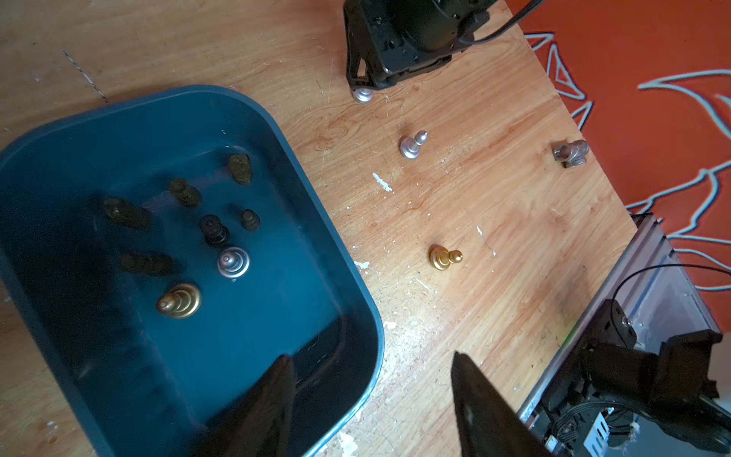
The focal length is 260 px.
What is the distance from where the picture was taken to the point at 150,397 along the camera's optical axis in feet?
0.576

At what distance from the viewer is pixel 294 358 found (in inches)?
8.92

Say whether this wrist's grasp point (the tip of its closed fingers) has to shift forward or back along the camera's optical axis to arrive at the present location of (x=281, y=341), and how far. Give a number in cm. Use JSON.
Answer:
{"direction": "forward", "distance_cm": 13.0}

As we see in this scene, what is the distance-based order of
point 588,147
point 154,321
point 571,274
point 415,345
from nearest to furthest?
point 154,321 < point 415,345 < point 571,274 < point 588,147

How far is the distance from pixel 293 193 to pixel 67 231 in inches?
6.01

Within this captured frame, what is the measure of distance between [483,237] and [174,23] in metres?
0.393

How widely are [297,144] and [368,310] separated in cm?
16.9

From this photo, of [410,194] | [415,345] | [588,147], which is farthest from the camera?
[588,147]

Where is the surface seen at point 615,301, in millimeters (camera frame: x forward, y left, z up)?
(384, -370, -113)

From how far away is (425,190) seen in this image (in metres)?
0.307

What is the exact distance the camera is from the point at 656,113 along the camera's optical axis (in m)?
0.407

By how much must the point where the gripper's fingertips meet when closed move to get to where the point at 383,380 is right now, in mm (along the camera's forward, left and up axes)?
(157, -14, -96)

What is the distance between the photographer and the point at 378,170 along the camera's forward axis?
29.0 centimetres

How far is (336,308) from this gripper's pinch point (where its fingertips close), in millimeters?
157

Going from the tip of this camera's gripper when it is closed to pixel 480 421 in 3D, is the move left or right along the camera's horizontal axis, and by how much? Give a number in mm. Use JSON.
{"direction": "right", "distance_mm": 32}

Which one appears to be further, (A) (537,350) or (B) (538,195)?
(B) (538,195)

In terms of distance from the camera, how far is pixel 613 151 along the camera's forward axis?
469 mm

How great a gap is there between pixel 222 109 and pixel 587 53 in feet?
1.857

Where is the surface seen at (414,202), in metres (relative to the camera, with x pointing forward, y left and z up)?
(0.299, -0.053, 0.021)

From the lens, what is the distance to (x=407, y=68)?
7.49 inches

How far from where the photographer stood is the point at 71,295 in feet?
0.514

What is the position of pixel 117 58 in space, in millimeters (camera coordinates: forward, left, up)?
(222, 219, 133)

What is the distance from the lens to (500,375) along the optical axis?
0.299 m

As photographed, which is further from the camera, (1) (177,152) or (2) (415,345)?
(2) (415,345)

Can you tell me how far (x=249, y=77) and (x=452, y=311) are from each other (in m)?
0.319

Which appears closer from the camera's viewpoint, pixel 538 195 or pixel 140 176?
pixel 140 176

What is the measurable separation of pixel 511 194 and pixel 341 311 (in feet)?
0.905
